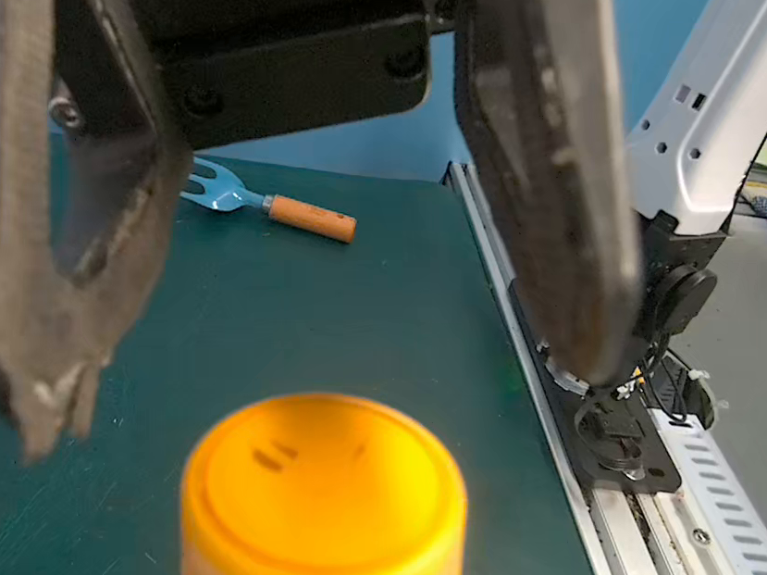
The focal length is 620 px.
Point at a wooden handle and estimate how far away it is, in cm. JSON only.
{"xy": [291, 210], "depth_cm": 55.9}
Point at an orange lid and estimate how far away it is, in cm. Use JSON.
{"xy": [323, 488], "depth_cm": 6.9}
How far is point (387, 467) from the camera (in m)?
0.07
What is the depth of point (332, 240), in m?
0.56
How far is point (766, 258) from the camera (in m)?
0.67
